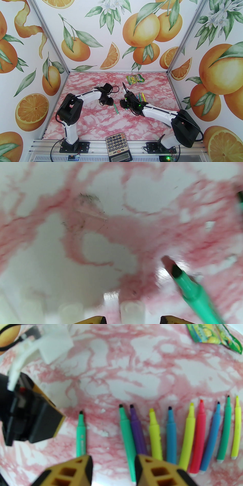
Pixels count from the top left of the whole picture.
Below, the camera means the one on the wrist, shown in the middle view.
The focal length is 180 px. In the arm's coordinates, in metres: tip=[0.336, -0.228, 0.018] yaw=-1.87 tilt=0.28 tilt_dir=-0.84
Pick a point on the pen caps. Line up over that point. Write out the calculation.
Pen caps: at (131, 308)
Going straight down, the gripper lands at: (120, 305)
Error right in the picture ≈ 0.008 m
Error up in the picture ≈ -0.004 m
Picture right, in the arm's axes = (cos(yaw), sin(yaw)) = (cos(-1.87), sin(-1.87)) = (-0.295, -0.956)
Picture up, in the arm's axes = (-sin(yaw), cos(yaw)) = (0.956, -0.295)
Move = error right * picture right + error up * picture up = 0.008 * (-0.295, -0.956) + (-0.004) * (0.956, -0.295) = (-0.006, -0.006) m
New position = tip + move = (0.336, -0.228) + (-0.006, -0.006) = (0.330, -0.234) m
Distance to move = sqrt((-0.006)^2 + (-0.006)^2) = 0.008 m
Lined up to begin with (within 0.02 m)? 0.008 < 0.02, so yes
